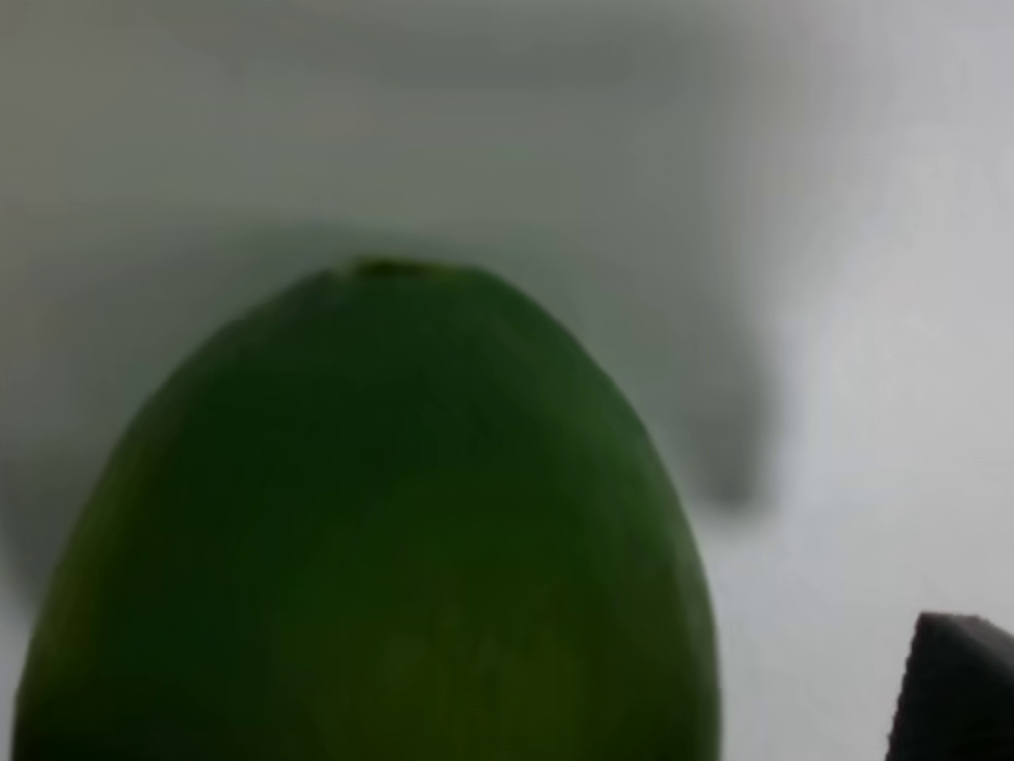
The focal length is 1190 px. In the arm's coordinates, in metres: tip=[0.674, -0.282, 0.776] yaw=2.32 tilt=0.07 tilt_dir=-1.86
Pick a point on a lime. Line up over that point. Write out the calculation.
Lime: pixel (365, 603)
Where the gripper would land: (433, 704)
Offset right in the picture ≈ -0.006 m
Offset up in the picture ≈ 0.021 m
Picture right, in the arm's axes = (cos(yaw), sin(yaw)) = (cos(2.32), sin(2.32)) = (-0.681, 0.732)
Picture up, in the arm's axes = (-sin(yaw), cos(yaw)) = (-0.732, -0.681)
Move = offset right × picture right + offset up × picture up = -0.006 × (-0.681, 0.732) + 0.021 × (-0.732, -0.681) = (-0.011, -0.019) m
Target = tip + move = (0.674, -0.282) + (-0.011, -0.019) = (0.663, -0.301) m
Length of the move = √((-0.011)² + (-0.019)²) = 0.022 m
Lined up before the move (within 0.02 m)? 0.022 ≥ 0.02, so no
